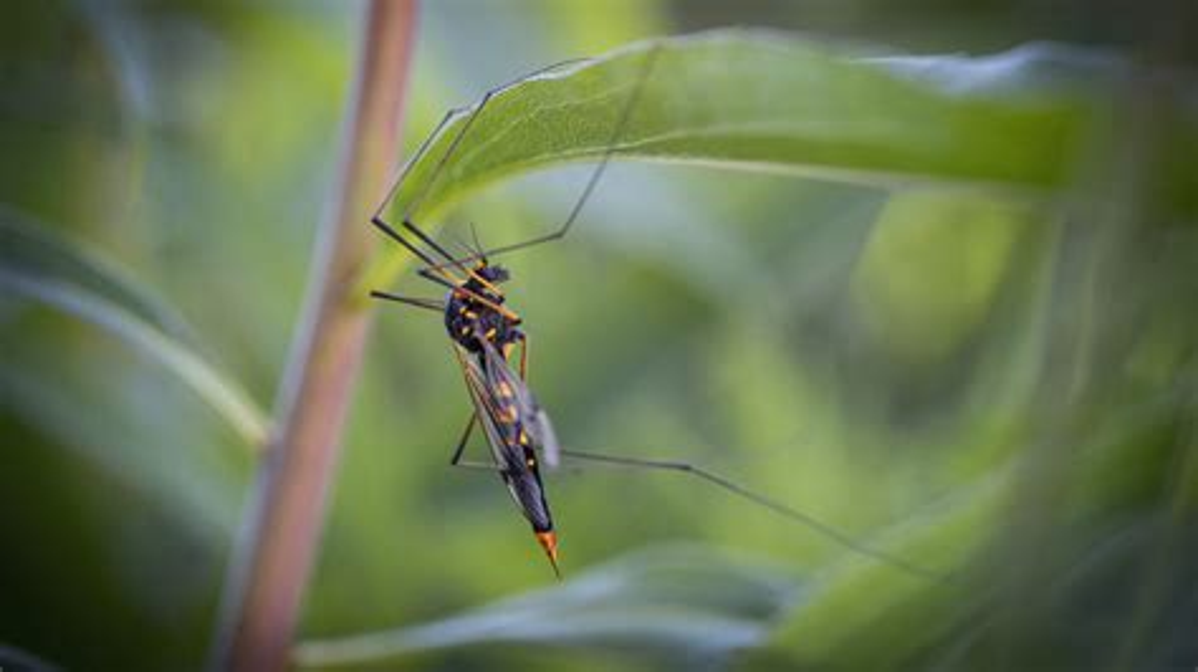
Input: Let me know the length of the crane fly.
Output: The true length of the crane fly, not its pixel size, is 0.039 meters.
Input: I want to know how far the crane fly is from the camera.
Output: The crane fly lies at roughly 0.116 meters from the camera.
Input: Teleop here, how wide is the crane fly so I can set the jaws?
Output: A gripper closing on the crane fly needs an opening of about 0.026 meters.
